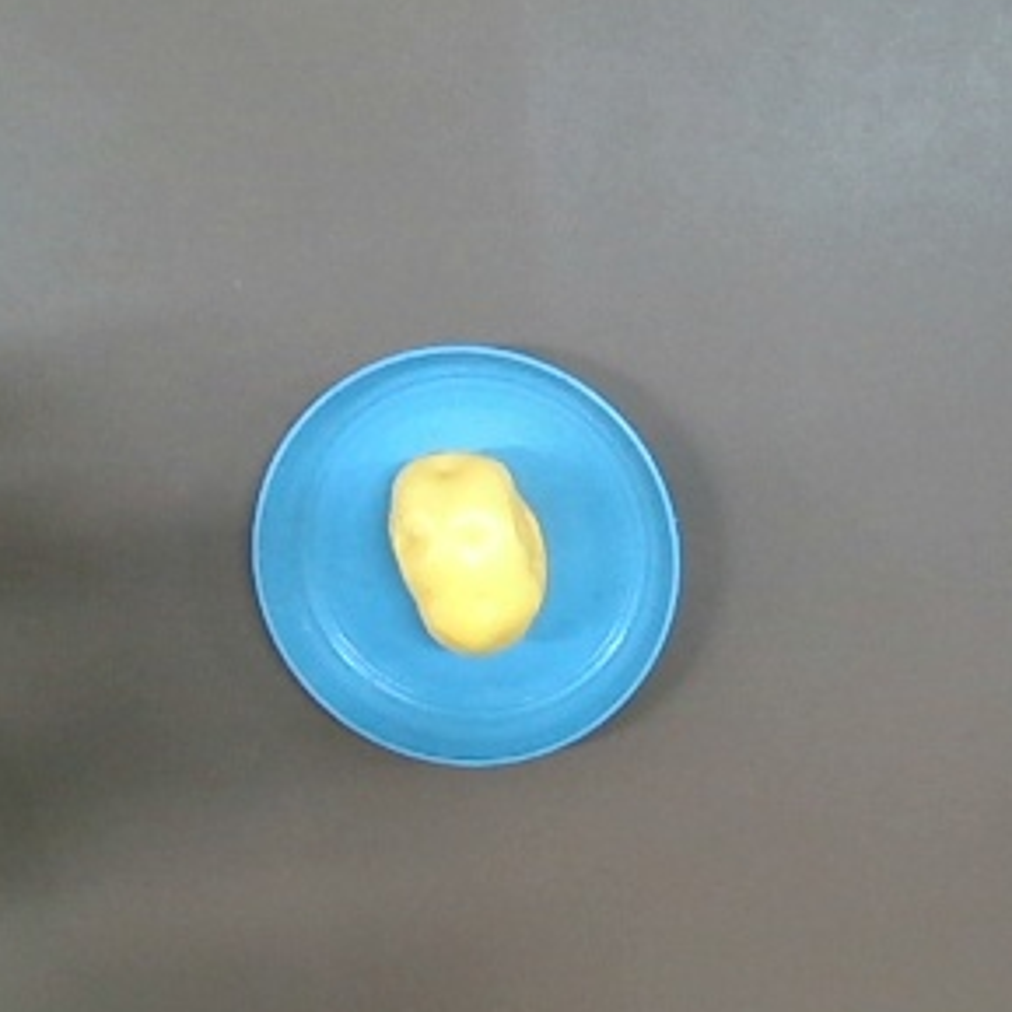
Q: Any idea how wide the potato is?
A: My estimate is 2.5 in.
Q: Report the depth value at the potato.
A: The camera is 22.6 in from the potato.
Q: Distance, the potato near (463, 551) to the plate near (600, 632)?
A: Around 3.5 in, point to point.
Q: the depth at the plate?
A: I'd say 24.9 in.
